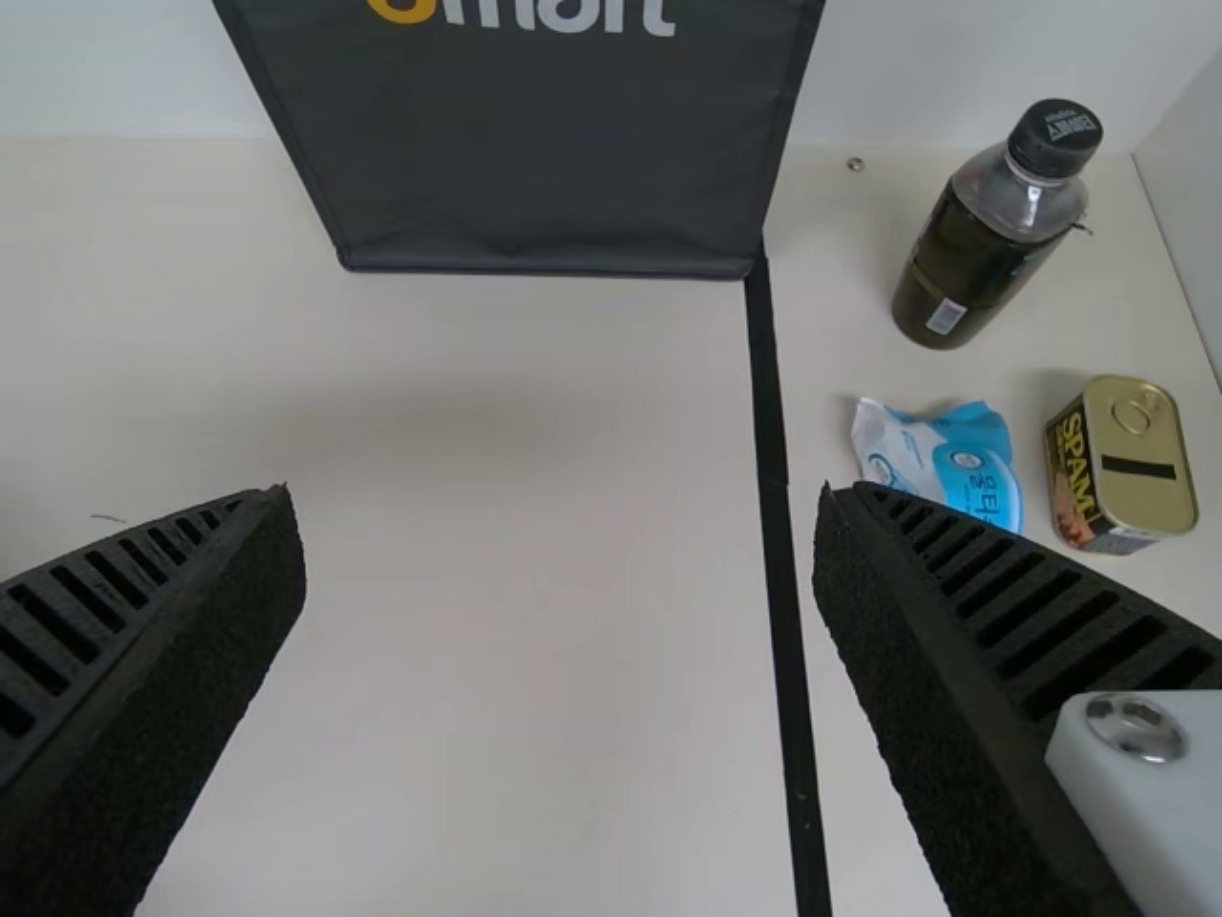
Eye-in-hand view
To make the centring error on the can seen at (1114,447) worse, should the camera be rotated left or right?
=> left
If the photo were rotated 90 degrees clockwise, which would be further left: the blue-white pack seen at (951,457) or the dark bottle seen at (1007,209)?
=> the blue-white pack
